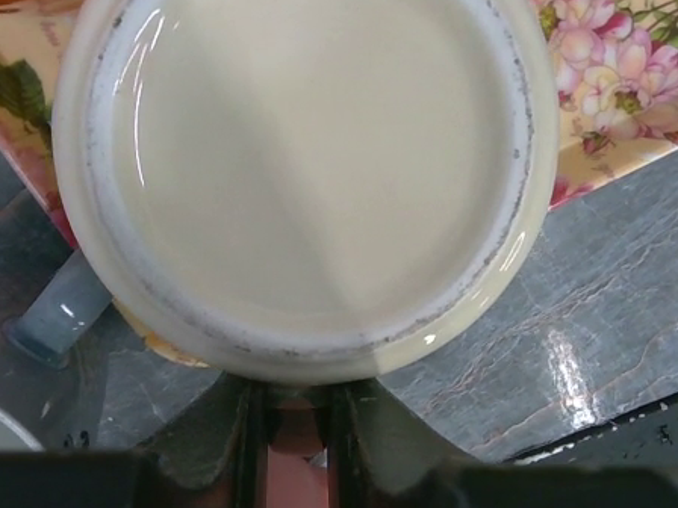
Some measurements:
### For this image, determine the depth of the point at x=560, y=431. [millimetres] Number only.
245

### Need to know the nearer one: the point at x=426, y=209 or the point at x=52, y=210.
point at x=426, y=209

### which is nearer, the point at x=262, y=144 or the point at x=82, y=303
point at x=262, y=144

